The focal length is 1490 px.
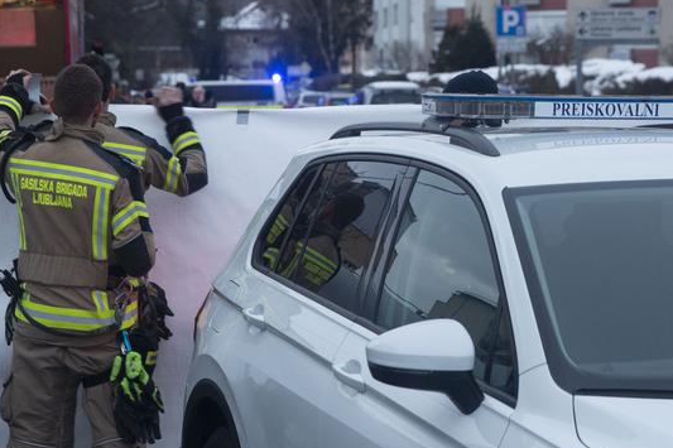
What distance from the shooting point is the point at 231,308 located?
5.17 m

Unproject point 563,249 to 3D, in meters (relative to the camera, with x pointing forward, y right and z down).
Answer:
(3.52, 0.54, 0.06)

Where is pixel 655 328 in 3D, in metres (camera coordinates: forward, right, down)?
(3.37, 0.73, 0.24)

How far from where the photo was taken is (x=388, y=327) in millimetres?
3982

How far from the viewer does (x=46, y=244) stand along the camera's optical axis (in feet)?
18.8

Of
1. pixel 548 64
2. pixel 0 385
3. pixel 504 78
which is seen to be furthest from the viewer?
pixel 548 64

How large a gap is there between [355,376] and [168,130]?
10.4 ft

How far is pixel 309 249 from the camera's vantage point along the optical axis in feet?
15.6

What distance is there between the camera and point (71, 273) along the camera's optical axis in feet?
18.7

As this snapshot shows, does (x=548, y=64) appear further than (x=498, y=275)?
Yes

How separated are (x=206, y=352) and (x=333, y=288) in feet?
3.03

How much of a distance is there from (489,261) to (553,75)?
120 ft

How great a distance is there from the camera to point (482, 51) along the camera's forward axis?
59932 millimetres

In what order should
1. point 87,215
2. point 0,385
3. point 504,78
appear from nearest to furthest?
point 87,215 < point 0,385 < point 504,78

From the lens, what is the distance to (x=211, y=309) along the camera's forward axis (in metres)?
5.41

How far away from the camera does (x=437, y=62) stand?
6248cm

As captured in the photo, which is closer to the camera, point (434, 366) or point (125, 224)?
point (434, 366)

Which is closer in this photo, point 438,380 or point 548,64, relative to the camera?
point 438,380

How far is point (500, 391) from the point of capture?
130 inches

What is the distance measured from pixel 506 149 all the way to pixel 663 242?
1.84 feet

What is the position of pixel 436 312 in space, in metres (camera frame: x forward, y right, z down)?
(3.79, 0.25, 0.23)

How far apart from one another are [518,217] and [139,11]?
77.0m

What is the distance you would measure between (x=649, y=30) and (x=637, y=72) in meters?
14.5
